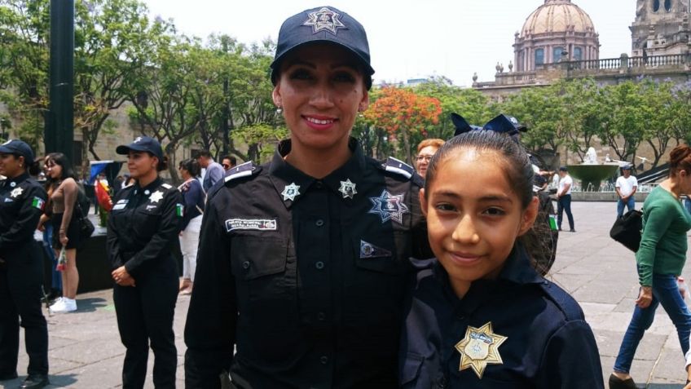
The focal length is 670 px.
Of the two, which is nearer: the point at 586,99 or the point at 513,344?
the point at 513,344

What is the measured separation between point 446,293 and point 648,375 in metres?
4.19

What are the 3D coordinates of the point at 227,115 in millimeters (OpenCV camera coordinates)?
(-5927, -3979, 33781)

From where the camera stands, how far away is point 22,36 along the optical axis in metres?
24.3

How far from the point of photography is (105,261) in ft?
29.6

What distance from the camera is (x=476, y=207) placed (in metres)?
1.71

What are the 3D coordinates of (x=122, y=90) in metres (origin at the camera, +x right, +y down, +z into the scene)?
(-9.52, -4.42, 28.66)

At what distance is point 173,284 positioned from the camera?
470 centimetres

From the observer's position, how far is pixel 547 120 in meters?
45.6

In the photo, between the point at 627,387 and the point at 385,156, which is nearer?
the point at 627,387

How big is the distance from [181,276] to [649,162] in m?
46.6

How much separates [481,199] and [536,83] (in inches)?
2302

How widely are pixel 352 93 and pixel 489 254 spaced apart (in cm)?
67

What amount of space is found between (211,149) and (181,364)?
38664 millimetres

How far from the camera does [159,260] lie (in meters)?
4.65

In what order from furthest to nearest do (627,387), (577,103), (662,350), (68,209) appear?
(577,103) > (68,209) > (662,350) > (627,387)

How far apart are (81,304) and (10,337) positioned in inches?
117

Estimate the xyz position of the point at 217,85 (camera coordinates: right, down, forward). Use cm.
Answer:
(-610, -519, 3189)

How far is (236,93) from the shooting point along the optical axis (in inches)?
1268

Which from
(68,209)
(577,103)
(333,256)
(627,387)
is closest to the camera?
(333,256)

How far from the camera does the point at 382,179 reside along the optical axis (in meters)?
2.15

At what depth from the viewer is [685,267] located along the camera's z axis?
10500 millimetres

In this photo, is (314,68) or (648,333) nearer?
(314,68)
